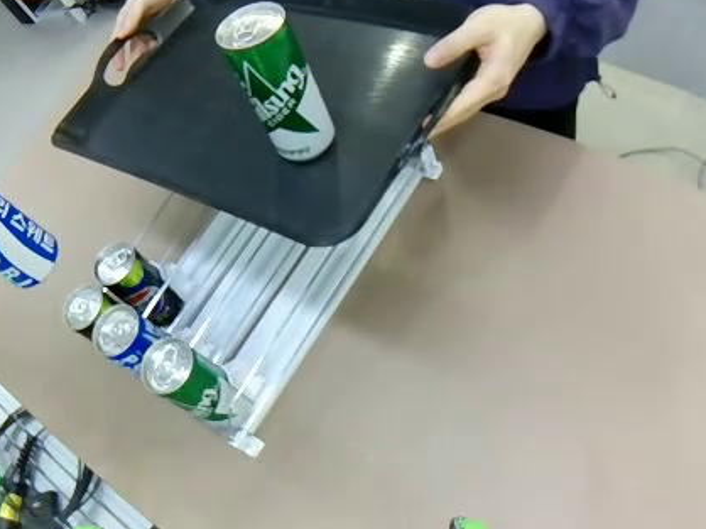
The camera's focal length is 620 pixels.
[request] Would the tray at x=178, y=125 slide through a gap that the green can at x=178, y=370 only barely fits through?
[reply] no
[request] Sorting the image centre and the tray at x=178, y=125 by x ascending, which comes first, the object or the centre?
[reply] the object
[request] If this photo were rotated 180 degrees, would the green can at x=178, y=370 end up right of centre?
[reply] yes
